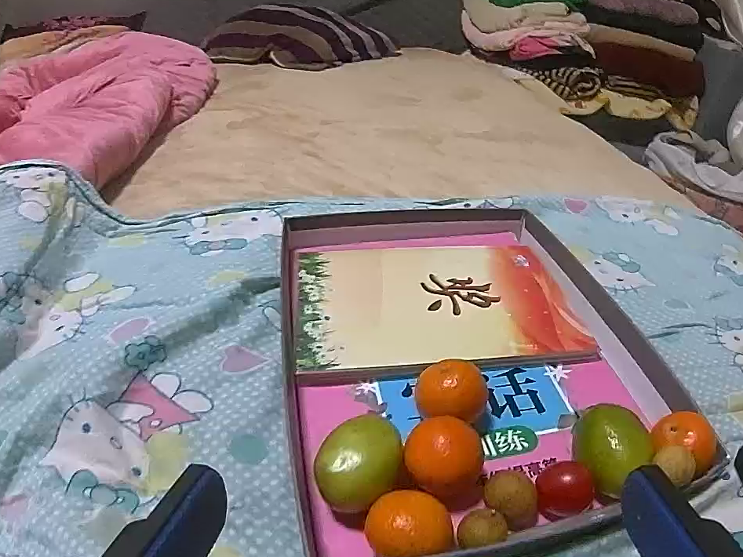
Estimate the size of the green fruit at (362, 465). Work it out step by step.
Physical span ~ 3.7 cm
Endpoints: (332, 430), (385, 492)
Span in the image = sqrt((385 - 332)**2 + (492 - 430)**2) = 82 px
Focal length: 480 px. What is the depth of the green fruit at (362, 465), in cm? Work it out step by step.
Depth = focal length * physical span / span in the image = 480 * 3.7 / 82 = 21.7 cm
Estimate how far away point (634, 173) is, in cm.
69.2
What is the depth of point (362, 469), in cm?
20.6
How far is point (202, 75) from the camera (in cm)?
92.6
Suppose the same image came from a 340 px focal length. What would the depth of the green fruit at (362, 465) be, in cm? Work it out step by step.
Depth = focal length * physical span / span in the image = 340 * 3.7 / 82 = 15.3 cm
